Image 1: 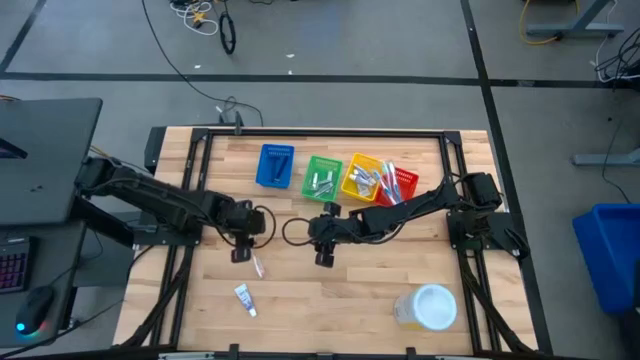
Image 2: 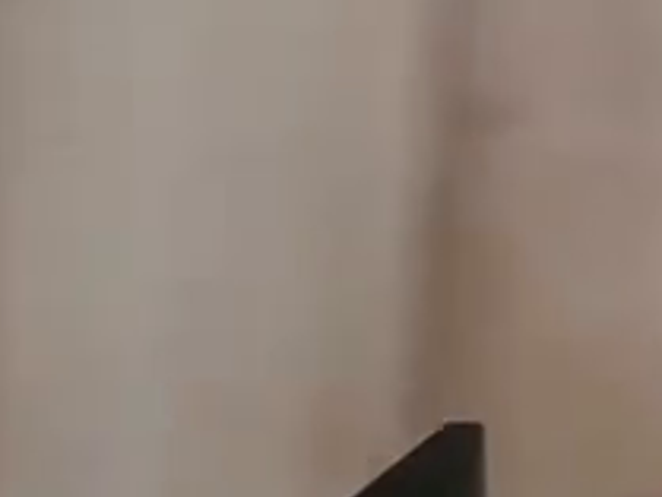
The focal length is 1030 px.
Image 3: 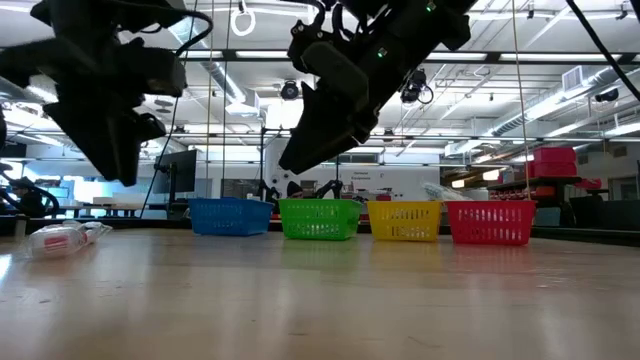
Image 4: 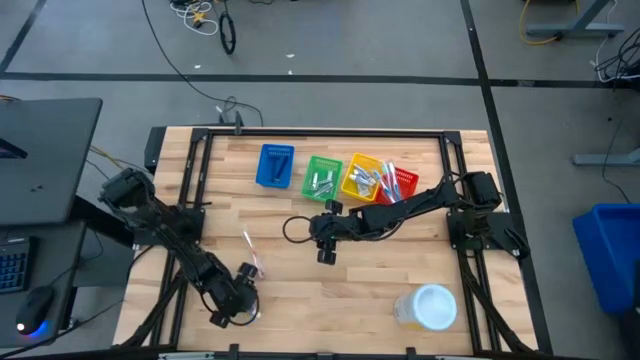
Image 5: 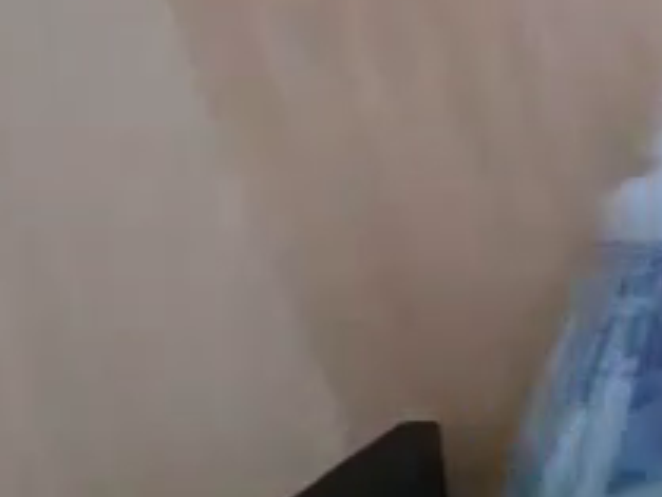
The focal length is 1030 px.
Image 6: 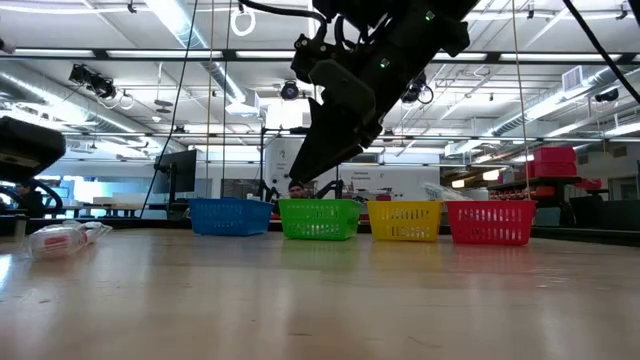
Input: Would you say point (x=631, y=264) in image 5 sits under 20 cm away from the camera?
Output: yes
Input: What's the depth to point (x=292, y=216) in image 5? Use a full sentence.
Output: From where the picture was taken, point (x=292, y=216) in image 5 is about 12.0 cm away.
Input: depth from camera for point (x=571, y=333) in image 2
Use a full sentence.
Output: Looking through the camera, point (x=571, y=333) in image 2 is about 16.6 cm away.
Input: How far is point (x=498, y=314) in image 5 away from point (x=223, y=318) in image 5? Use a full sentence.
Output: The estimated distance from point (x=223, y=318) in image 5 to point (x=498, y=314) in image 5 is 3.1 cm.
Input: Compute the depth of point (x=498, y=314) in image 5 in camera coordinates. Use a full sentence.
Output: The camera depth at point (x=498, y=314) in image 5 is 11.7 cm.
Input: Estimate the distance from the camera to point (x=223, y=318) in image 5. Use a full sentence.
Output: In camera coordinates, point (x=223, y=318) in image 5 has a depth of 11.9 cm.
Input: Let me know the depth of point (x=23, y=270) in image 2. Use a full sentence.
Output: The camera depth at point (x=23, y=270) in image 2 is 17.7 cm.
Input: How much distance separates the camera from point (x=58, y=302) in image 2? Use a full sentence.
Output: The distance between the lens and point (x=58, y=302) in image 2 is 17.6 cm.
